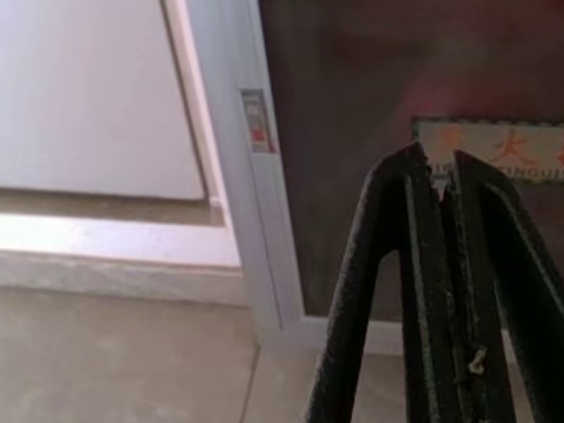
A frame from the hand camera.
### Report the depth value at the spot at (257, 144). Report lengths in centimetres. Return JSON.
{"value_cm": 101.8}

### The spot at (302, 61) or the spot at (136, 47), which one's closer? Return JSON.
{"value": "spot at (302, 61)"}

### How far back from the lens is the spot at (480, 118)? Report lengths in centimetres. Return JSON.
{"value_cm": 92.6}

### Out of the spot at (33, 17) and the spot at (65, 382), which is closer in? Return JSON.
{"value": "spot at (33, 17)"}

### What distance is the spot at (263, 226) from the camera at? Report lengths in centimetres. Return JSON.
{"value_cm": 111.5}

### Please estimate how far the spot at (302, 61) lies from the spot at (480, 118). Report lengths in centimetres. Return JSON.
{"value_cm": 19.1}

